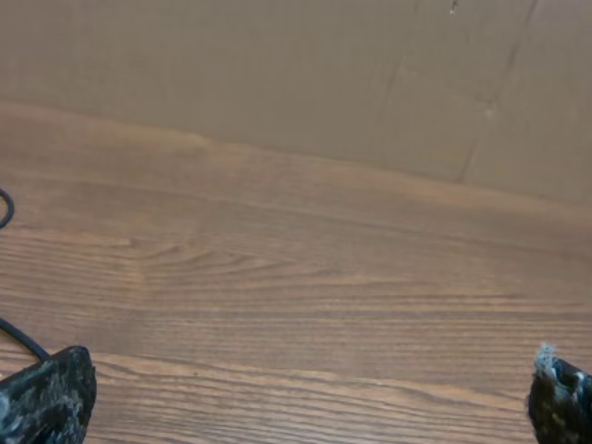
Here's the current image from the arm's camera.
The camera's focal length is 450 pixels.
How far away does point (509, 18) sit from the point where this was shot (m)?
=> approx. 0.533 metres
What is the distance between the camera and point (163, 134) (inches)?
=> approx. 22.9 inches
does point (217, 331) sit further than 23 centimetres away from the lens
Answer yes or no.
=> yes
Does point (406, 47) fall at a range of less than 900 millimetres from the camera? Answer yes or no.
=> yes
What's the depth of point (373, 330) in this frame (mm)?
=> approx. 349 millimetres
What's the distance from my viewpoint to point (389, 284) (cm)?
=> approx. 40.4 centimetres
